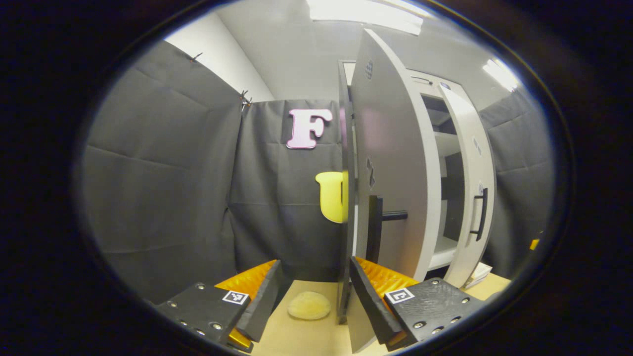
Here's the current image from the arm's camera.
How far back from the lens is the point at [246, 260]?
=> around 29.0 inches
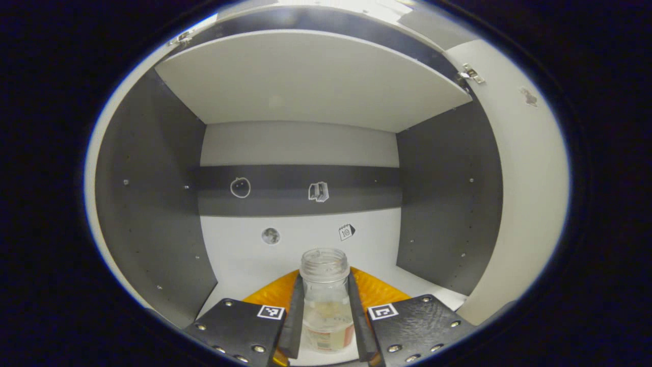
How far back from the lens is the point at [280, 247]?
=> around 13.0 inches
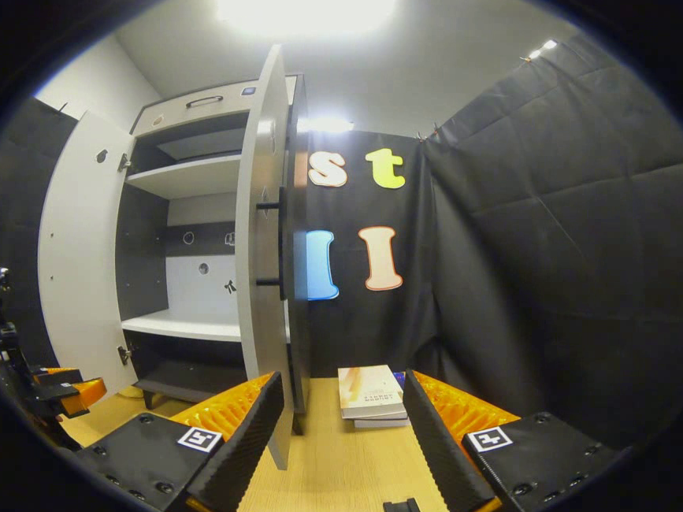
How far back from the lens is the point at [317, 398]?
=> around 27.4 inches
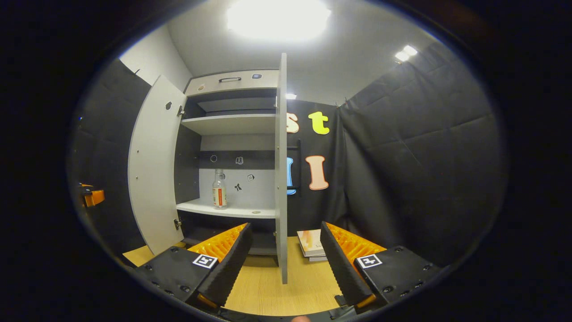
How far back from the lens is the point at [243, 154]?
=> around 32.6 inches
